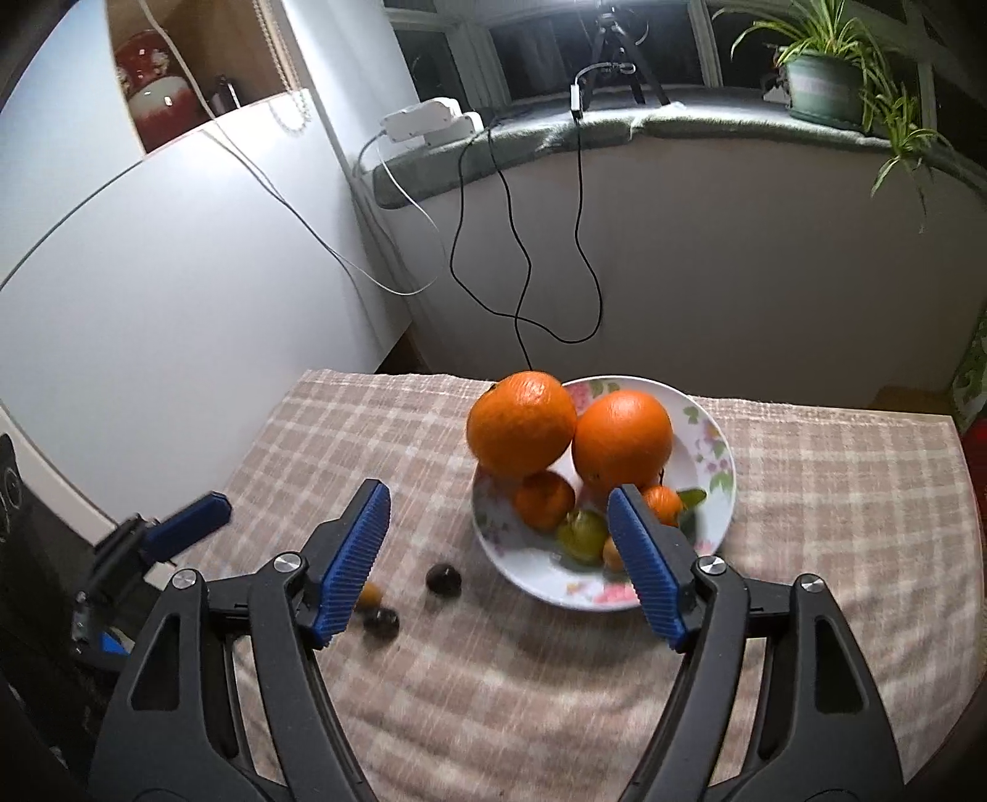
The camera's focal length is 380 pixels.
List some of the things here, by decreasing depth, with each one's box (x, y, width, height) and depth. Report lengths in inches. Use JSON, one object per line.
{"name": "white power adapter", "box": [424, 112, 60, 35], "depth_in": 18.6}
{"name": "white power adapter", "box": [381, 97, 82, 46], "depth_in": 17.8}
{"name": "small yellow fruit", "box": [355, 581, 27, 30], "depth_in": 9.2}
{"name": "dark round fruit", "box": [426, 563, 36, 35], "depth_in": 9.2}
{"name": "white floral plate", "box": [472, 376, 265, 236], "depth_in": 8.7}
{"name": "large orange", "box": [466, 371, 111, 108], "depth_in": 8.6}
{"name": "dark round fruit", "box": [363, 606, 37, 34], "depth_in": 8.5}
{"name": "large orange", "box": [572, 391, 101, 103], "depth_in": 8.4}
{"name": "green fruit", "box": [556, 510, 53, 54], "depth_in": 8.3}
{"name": "small yellow fruit", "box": [602, 537, 22, 35], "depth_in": 7.8}

